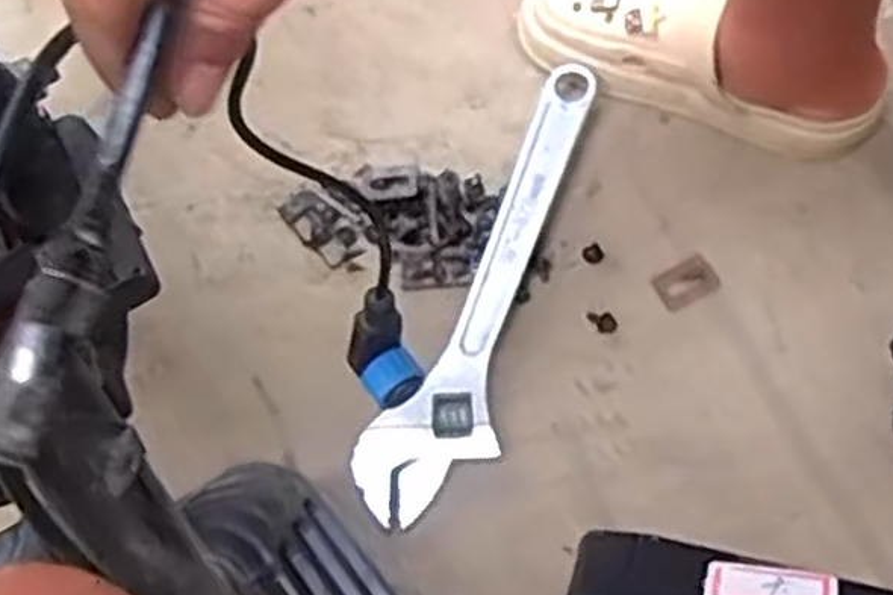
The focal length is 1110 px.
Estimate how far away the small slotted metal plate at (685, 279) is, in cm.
77.7
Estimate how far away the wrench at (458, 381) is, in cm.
77.7
